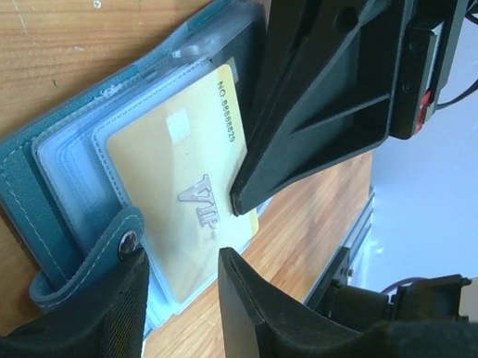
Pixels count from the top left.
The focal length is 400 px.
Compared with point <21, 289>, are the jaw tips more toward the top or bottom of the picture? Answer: Top
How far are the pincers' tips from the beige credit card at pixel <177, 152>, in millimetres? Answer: Around 37 millimeters
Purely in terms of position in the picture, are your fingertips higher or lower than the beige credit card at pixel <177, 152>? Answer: Lower
